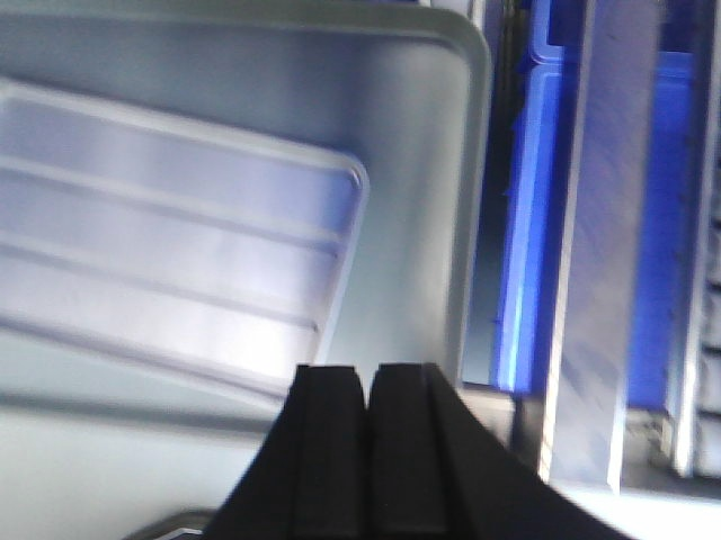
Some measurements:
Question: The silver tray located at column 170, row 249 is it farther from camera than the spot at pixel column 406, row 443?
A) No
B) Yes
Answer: B

